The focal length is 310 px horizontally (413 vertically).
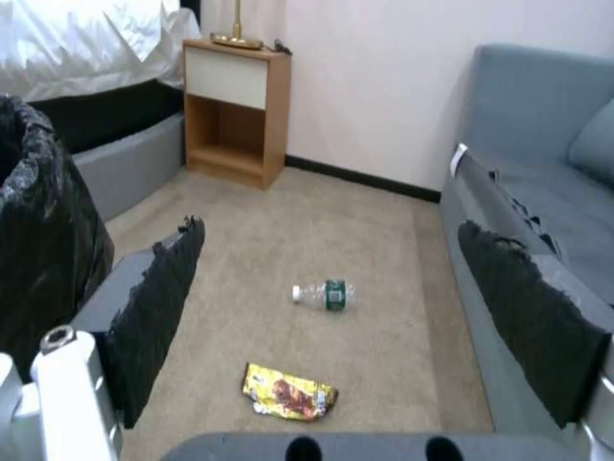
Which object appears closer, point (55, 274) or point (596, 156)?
point (55, 274)

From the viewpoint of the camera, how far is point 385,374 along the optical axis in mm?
754

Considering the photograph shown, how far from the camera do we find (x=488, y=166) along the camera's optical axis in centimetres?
96.5

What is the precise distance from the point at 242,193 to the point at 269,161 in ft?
0.580

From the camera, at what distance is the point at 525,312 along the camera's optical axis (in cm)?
8.8

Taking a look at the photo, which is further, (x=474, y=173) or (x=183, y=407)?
(x=474, y=173)

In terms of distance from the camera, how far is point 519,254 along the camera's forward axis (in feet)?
0.306

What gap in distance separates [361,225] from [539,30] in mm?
957

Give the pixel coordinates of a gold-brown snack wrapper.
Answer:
(289, 397)

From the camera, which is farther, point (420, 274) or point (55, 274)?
point (420, 274)

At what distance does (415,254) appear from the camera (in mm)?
1197

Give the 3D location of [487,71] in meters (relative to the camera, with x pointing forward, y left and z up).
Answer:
(1.274, -0.731, 0.495)

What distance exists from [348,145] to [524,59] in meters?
0.778

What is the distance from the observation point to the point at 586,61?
1.160 metres

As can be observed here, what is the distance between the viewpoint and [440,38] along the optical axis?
138.2cm

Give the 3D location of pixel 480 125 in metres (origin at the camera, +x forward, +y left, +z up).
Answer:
(1.316, -0.725, 0.340)

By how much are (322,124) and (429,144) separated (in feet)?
1.767

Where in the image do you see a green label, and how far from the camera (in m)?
(336, 295), 0.866 m

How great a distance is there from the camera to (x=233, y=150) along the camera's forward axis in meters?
1.574
